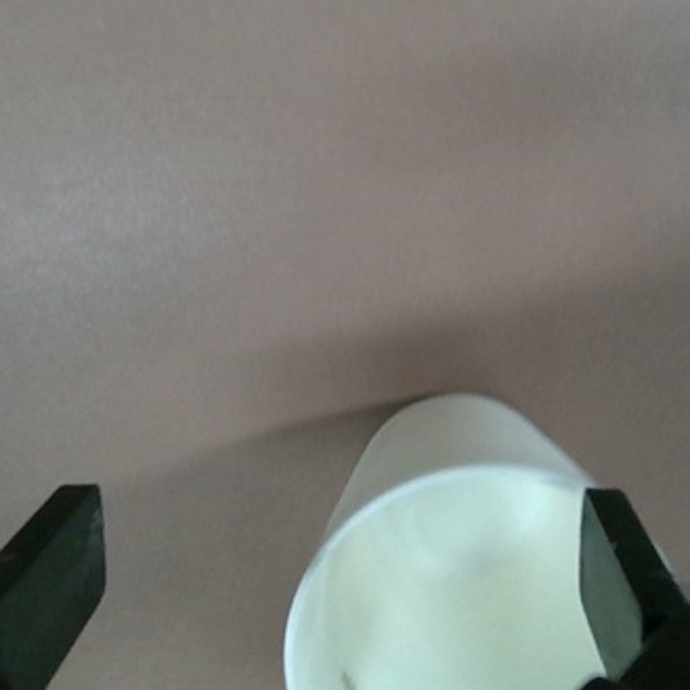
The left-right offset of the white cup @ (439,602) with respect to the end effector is 2.3 cm right.
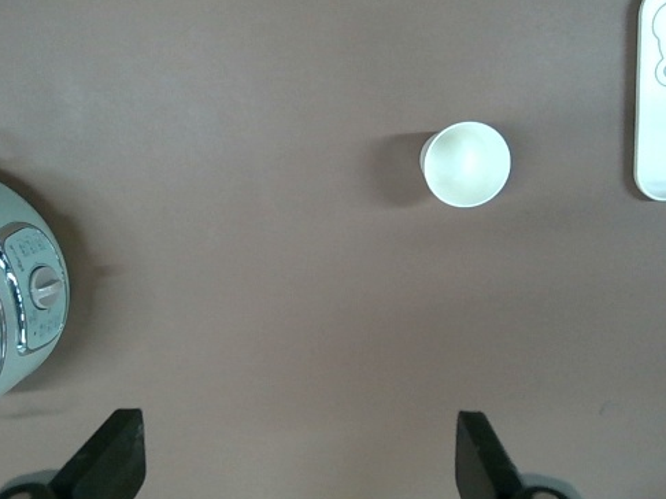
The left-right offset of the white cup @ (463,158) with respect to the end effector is 13.3 cm right.
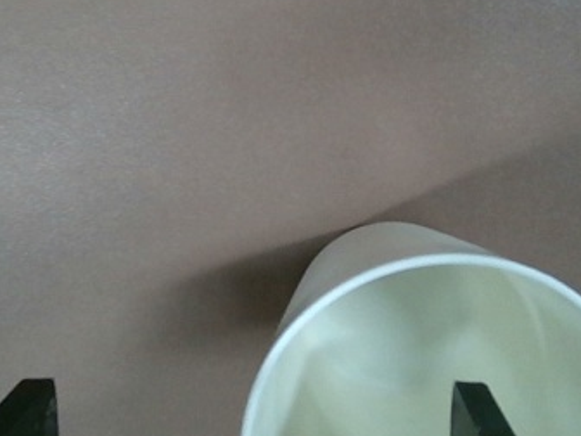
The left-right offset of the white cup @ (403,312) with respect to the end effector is 4.3 cm right.
